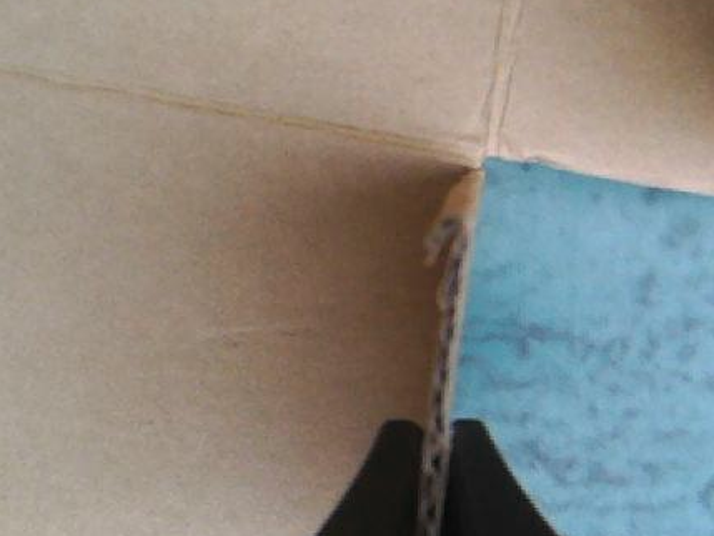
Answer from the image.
Operator: What's the depth to pixel (496, 193)?
a. 0.400 metres b. 0.252 metres c. 0.159 metres
Robot: c.
Operator: Measure pixel (441, 188) to pixel (337, 228), straight line.
a. 0.046 metres b. 0.005 metres c. 0.022 metres d. 0.010 metres
Robot: c.
Operator: Looking at this photo, what's the depth of pixel (74, 498)?
a. 0.161 metres b. 0.075 metres c. 0.347 metres
Robot: a.
